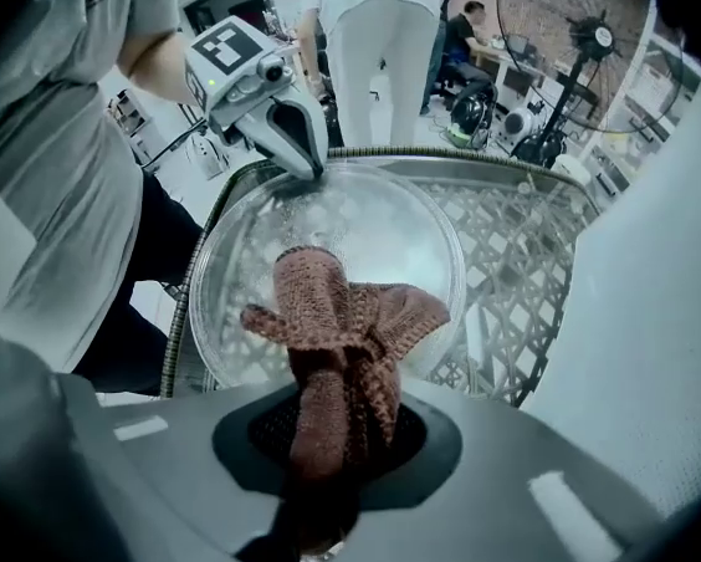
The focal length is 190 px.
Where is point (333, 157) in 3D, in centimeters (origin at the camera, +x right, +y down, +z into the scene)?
(-2.3, -17.3, 23.2)

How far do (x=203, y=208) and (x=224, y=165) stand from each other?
0.48 metres

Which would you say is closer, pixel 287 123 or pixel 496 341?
pixel 496 341

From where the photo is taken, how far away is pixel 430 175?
21.4 centimetres

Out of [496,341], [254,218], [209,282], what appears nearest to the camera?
[496,341]

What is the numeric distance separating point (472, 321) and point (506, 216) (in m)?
0.15

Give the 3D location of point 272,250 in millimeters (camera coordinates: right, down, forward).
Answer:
(-83, -33, 189)

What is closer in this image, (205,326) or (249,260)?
(205,326)

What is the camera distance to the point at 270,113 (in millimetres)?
149

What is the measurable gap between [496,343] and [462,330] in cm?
3.7

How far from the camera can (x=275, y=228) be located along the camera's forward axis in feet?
0.66

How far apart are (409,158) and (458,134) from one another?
4.976ft

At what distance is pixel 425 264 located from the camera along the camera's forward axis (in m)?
0.17

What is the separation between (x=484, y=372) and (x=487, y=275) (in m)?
0.09

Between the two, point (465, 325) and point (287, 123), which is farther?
point (287, 123)

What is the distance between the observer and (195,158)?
1123 mm

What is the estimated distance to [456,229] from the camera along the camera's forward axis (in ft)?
0.60

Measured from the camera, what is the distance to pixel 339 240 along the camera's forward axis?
0.614 feet

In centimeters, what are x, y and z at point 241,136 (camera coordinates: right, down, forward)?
(-13.4, -18.0, 17.6)

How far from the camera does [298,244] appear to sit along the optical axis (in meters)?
0.19

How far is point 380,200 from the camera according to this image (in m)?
0.20

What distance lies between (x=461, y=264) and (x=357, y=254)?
0.335 ft

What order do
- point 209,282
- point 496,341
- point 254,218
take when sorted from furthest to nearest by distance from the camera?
point 254,218 > point 209,282 > point 496,341
